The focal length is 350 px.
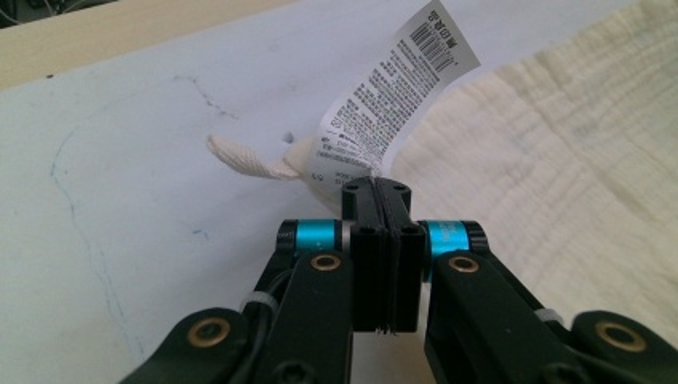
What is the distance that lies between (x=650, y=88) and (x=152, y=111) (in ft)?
0.92

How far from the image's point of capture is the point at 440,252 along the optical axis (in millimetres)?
83

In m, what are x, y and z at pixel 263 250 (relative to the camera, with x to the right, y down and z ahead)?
(-0.029, 0.022, 0.134)

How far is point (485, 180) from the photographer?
0.528 ft

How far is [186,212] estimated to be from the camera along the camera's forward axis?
0.455ft

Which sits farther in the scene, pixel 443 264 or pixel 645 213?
pixel 645 213

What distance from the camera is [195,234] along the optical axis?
0.442ft

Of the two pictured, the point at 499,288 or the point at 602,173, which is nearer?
the point at 499,288

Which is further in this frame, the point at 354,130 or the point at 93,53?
the point at 93,53

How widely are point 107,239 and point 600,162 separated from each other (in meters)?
0.23

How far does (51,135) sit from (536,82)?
248 millimetres

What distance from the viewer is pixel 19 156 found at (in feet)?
0.47

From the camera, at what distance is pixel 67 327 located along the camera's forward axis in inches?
4.51

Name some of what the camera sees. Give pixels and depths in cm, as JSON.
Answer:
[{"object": "printed tag", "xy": [395, 96], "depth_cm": 14.1}]

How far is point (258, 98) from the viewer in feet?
0.57

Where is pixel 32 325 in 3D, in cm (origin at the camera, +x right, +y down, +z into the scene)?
(-10.1, 4.4, 11.4)

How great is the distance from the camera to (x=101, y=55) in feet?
0.58

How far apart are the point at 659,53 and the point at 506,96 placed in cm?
12.8
